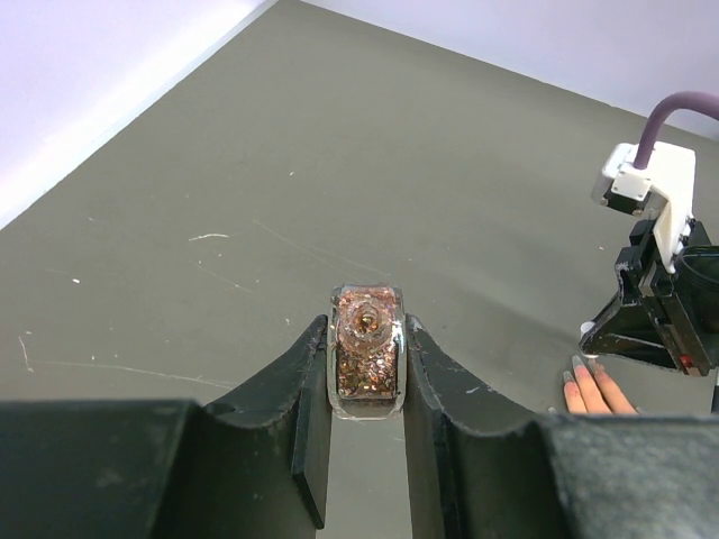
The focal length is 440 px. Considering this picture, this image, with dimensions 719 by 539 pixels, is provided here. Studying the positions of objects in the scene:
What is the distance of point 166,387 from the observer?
1.269 ft

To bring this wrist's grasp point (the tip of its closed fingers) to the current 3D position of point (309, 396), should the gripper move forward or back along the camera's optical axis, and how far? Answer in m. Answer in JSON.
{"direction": "back", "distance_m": 0.064}

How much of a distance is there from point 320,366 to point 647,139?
231 millimetres

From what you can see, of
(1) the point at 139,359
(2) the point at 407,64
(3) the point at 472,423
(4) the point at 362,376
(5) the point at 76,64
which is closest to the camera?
(3) the point at 472,423

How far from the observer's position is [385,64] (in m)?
0.623

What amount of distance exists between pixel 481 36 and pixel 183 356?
57.4 centimetres

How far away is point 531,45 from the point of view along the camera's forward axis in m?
0.597

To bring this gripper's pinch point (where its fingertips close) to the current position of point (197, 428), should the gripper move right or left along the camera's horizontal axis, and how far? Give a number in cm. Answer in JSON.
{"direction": "left", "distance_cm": 1.6}

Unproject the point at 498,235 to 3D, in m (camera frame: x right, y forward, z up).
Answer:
(0.144, 0.475, 0.038)

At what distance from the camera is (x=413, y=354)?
4.34 inches

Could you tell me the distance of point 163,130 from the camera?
550 mm

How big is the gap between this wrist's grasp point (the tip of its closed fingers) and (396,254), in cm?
31.6

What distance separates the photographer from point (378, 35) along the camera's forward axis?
2.164 feet

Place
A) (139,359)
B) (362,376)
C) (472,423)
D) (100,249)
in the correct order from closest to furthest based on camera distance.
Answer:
(472,423), (362,376), (139,359), (100,249)

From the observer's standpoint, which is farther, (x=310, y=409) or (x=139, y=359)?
(x=139, y=359)

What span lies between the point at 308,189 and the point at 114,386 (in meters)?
0.278

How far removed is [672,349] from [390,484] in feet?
0.756

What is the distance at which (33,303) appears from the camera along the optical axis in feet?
1.398

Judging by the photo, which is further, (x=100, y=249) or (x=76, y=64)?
(x=76, y=64)

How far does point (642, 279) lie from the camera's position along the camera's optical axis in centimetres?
28.1

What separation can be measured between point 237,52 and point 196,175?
0.239 meters

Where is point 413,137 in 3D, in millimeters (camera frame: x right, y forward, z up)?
(61, 549, 166)

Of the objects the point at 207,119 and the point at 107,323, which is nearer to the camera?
the point at 107,323

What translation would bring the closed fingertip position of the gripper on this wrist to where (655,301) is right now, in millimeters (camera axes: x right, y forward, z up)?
(190, 136, -1)

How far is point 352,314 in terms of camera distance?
0.118 metres

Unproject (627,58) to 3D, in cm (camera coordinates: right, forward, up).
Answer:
(33.5, 55.4, 27.0)

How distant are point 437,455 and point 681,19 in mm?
645
